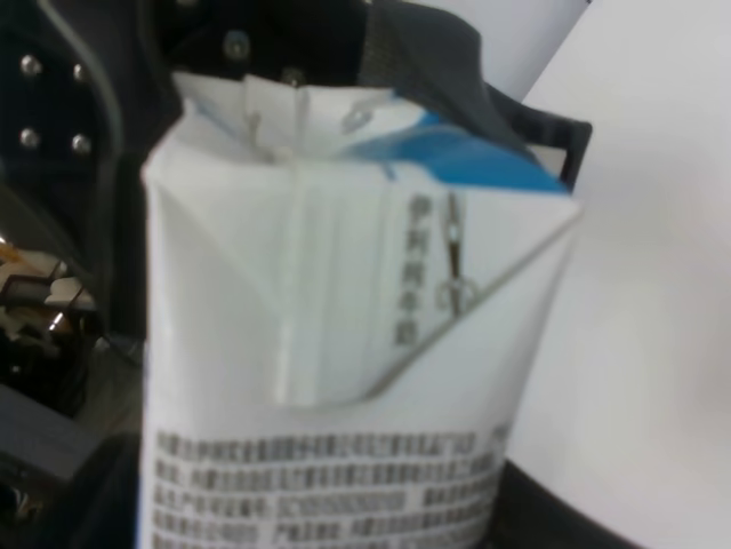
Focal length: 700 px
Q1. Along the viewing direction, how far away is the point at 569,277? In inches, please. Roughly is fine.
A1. 22

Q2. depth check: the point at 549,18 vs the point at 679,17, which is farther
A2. point at 549,18

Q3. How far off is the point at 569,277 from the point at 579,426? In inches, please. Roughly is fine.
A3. 5

